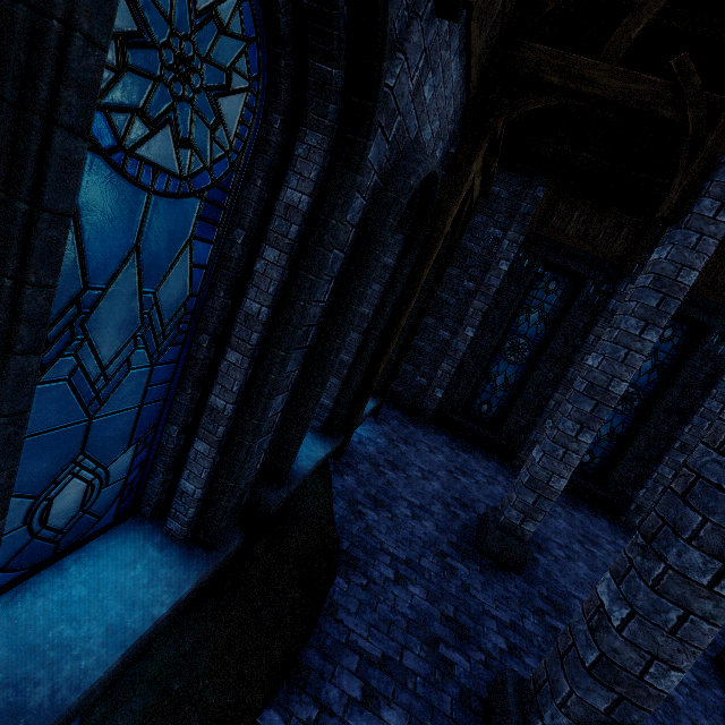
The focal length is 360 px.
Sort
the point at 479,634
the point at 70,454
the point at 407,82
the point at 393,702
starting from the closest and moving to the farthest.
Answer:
the point at 70,454 < the point at 407,82 < the point at 393,702 < the point at 479,634

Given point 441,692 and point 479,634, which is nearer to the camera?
point 441,692

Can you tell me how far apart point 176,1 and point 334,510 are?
5.31 meters

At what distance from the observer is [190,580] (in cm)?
284

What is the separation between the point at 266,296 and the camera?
8.29ft

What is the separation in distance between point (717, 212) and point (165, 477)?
6858mm

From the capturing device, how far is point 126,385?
2.31 metres

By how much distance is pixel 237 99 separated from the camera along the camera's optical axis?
2086 mm

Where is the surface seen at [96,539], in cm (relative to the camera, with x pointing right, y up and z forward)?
(-200, -133, 273)

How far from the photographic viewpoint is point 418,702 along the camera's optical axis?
10.8 feet

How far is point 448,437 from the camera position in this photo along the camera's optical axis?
1033 cm

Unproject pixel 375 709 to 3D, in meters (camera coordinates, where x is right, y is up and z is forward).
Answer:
(0.11, -2.98, 3.11)

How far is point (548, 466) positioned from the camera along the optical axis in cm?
541

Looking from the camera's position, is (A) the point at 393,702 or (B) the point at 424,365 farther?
(B) the point at 424,365

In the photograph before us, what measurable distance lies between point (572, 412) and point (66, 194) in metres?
5.88

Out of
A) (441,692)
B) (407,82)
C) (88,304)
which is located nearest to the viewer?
(88,304)

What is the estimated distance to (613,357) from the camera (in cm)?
502

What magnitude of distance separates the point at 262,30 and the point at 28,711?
3.82 m

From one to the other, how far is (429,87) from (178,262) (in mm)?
3058

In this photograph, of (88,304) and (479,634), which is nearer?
(88,304)

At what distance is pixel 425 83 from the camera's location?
341 cm

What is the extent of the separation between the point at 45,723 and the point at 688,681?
24.4 ft

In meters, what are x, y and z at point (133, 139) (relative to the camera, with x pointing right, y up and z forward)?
(-1.06, 1.03, 1.67)
